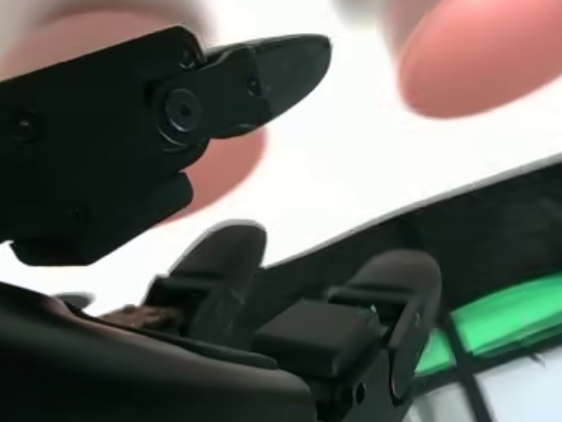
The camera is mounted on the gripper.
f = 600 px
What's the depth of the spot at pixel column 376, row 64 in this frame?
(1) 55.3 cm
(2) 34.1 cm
(2) 34.1 cm
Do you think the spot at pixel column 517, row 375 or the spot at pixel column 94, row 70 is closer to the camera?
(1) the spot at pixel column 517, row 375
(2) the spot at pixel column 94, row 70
(2) the spot at pixel column 94, row 70
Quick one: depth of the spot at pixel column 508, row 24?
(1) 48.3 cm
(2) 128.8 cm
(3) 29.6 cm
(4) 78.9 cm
(3) 29.6 cm
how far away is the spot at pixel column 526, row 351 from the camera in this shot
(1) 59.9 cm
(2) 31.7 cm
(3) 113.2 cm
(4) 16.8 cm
(3) 113.2 cm
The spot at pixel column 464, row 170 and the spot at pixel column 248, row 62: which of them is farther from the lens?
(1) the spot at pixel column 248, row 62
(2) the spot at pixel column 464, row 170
(2) the spot at pixel column 464, row 170
